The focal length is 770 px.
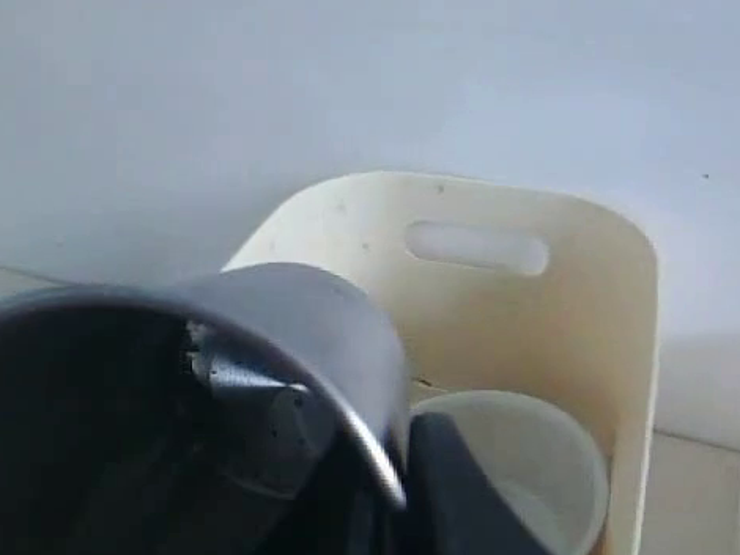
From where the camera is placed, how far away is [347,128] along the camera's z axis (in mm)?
396

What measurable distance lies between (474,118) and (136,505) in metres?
0.262

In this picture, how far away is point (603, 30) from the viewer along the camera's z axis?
1.027 feet

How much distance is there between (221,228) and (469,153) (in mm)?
178

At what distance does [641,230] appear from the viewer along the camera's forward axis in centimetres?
33.5

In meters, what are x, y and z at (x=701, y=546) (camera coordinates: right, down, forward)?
(0.158, 0.128, 0.373)

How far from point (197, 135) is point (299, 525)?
38.4cm

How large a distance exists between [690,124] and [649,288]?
0.073 meters

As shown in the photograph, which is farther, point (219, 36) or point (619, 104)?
point (219, 36)

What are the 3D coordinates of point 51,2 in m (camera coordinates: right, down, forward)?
(-0.174, -0.151, 0.430)

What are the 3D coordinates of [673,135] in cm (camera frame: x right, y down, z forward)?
(12.9, -6.0, 32.8)

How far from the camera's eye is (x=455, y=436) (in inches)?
4.25

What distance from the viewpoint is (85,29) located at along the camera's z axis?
1.411 feet

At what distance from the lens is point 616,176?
350mm

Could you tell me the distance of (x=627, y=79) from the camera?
1.053ft

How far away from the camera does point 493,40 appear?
33.5 cm

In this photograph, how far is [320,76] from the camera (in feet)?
1.260

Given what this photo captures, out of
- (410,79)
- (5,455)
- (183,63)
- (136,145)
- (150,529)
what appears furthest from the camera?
(136,145)

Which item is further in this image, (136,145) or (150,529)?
(136,145)

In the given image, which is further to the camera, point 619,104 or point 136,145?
point 136,145

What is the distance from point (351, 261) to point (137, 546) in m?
0.276

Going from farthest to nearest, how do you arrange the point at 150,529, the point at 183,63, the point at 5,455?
the point at 183,63, the point at 150,529, the point at 5,455

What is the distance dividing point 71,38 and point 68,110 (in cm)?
5.1
